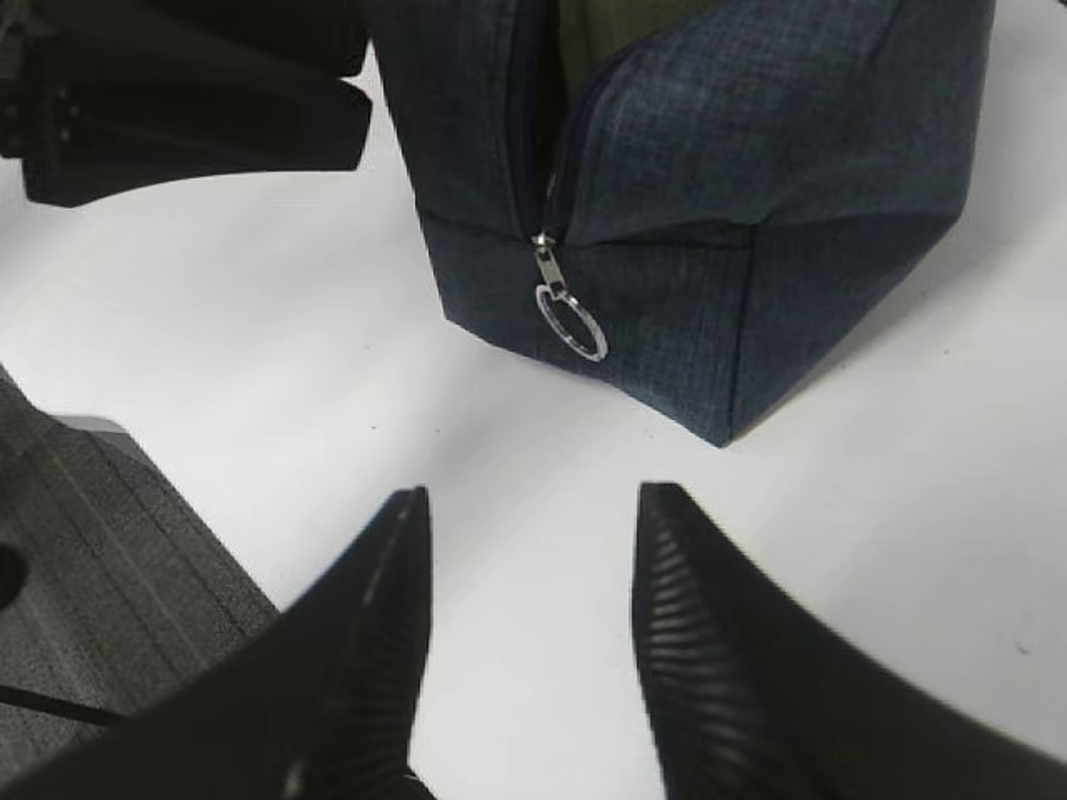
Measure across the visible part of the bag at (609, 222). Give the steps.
True size ≈ 15.3 cm
Edge pixels: (422, 222), (954, 222)
Size in the image = 954 − 422 = 532 px
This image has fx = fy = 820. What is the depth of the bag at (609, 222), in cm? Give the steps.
Distance = focal length × true size / size in the image = 820 × 15.3 / 532 = 23.6 cm
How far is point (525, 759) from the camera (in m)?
0.256
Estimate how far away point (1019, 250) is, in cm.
29.6
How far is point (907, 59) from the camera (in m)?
0.154
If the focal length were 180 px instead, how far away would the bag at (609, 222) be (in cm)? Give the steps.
Distance = focal length × true size / size in the image = 180 × 15.3 / 532 = 5.2 cm
